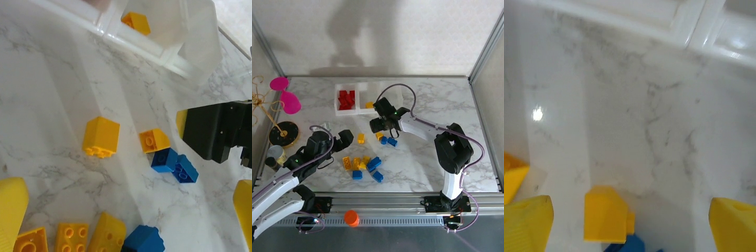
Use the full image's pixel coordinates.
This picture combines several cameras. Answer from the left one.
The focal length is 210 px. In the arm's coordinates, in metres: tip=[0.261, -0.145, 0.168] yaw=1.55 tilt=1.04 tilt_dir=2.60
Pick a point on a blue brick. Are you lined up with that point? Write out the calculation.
Blue brick: pixel (143, 241)
Going straight down, the gripper lands at: (32, 190)
Offset right in the image: about 0.125 m
Offset up in the image: about -0.055 m
Image right, in the arm's axes = (cos(yaw), sin(yaw)) = (cos(1.55), sin(1.55)) = (0.021, 1.000)
Image up, in the arm's axes = (-sin(yaw), cos(yaw)) = (-1.000, 0.021)
Move = offset right * image right + offset up * image up = 0.125 * (0.021, 1.000) + (-0.055) * (-1.000, 0.021) = (0.058, 0.124) m
Goal = tip + move = (0.261, -0.145) + (0.058, 0.124) = (0.319, -0.021) m
Distance to move = sqrt(0.058^2 + 0.124^2) = 0.137 m
Lined up (within 0.02 m)? 0.137 >= 0.02, so no
